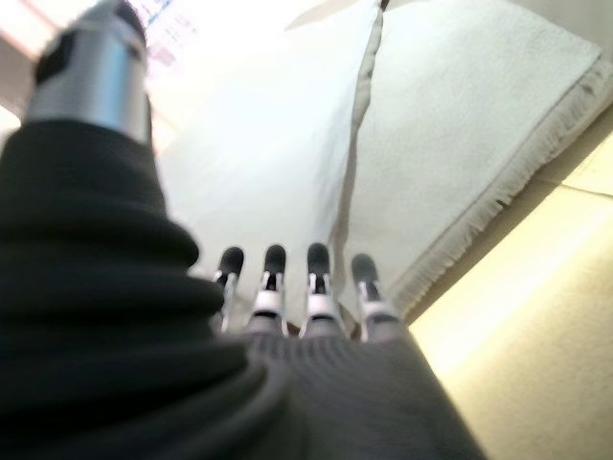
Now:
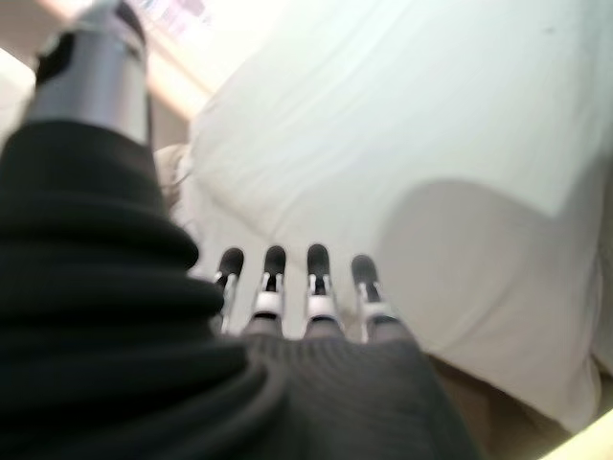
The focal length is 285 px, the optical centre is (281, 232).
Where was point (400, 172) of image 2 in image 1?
[246, 208]
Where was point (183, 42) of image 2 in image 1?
[155, 85]
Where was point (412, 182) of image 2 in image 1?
[250, 214]
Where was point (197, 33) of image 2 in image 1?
[168, 77]
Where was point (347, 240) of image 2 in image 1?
[218, 247]
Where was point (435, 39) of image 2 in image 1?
[276, 131]
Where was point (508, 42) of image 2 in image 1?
[300, 139]
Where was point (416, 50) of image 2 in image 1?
[268, 136]
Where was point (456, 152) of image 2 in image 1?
[270, 198]
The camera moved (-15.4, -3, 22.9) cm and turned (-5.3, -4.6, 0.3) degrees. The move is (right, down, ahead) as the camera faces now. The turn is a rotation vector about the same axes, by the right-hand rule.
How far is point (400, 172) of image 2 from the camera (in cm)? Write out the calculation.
Same point in image 1: (246, 208)
Lens distortion: small
With the camera's turn undone = (246, 208) rotated by (5.3, 4.6, -0.3) degrees = (269, 182)
Parallax in x = 269 - 400 = -131 px
Pixels from centre = 269 - 281 = -12 px
Depth = (focal length · move right - pixels from centre · move ahead) / parallax = (285 · (-15.4) - (-12) · 22.9) / (-131) = (-4389 - (-274.8)) / (-131) = -4114.2 / (-131) = 31.4 cm
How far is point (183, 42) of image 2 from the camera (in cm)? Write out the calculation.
Same point in image 1: (155, 85)
Lens distortion: small
With the camera's turn undone = (155, 85) rotated by (5.3, 4.6, -0.3) degrees = (175, 56)
Parallax in y = 56 - 42 = 14 px
Pixels from centre = 56 - 232 = -176 px
Depth = (focal length · move down - pixels from centre · move ahead) / parallax = (285 · (-3) - (-176) · 22.9) / 14 = (-855 - (-4030.4)) / 14 = 3175.4 / 14 = 226.8 cm
